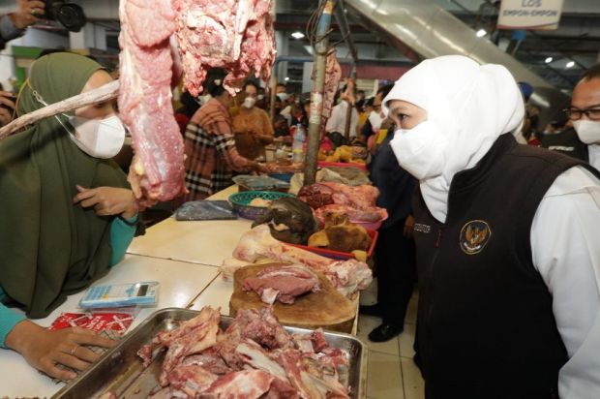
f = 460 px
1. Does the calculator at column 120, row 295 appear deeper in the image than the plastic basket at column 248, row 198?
no
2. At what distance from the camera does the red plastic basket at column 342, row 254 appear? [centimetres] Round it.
134 centimeters
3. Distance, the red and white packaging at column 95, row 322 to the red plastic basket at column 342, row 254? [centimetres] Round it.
67 centimeters
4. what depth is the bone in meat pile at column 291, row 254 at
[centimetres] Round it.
133 centimeters
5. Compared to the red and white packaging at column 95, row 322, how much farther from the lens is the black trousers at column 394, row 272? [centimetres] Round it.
128 centimeters
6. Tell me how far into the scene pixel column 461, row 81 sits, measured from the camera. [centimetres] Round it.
106 centimeters
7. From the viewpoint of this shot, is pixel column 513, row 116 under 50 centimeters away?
no
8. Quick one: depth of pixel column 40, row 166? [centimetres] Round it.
104 centimeters
